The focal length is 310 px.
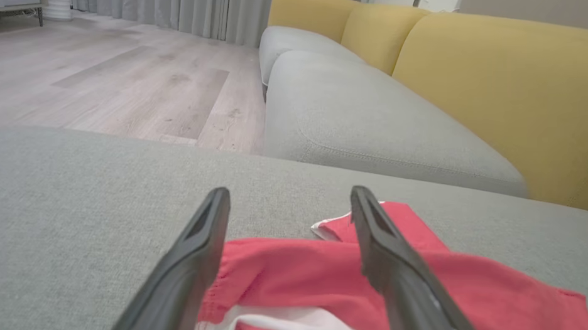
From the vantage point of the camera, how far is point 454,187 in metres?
0.452

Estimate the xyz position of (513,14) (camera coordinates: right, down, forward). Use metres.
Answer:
(0.914, -0.628, 1.274)

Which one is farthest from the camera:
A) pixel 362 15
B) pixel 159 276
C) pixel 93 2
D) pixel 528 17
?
pixel 93 2

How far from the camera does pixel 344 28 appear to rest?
8.536ft

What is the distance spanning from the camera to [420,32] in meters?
1.405

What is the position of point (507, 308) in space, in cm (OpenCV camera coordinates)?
(14.5, 9.7, 20.4)

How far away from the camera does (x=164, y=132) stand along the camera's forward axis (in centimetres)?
120.0

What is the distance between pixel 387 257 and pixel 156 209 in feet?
0.759

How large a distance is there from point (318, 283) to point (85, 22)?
11.131ft

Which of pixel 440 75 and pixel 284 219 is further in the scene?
pixel 440 75

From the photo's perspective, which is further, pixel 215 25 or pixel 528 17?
pixel 215 25

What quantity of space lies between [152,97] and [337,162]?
1234 millimetres

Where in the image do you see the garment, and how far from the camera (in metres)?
(489, 322), 0.184 metres

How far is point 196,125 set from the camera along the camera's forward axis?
1.317 m

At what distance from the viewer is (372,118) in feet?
2.304

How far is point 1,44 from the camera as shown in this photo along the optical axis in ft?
5.555

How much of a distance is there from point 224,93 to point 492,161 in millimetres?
1451

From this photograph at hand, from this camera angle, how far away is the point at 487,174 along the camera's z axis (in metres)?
0.644
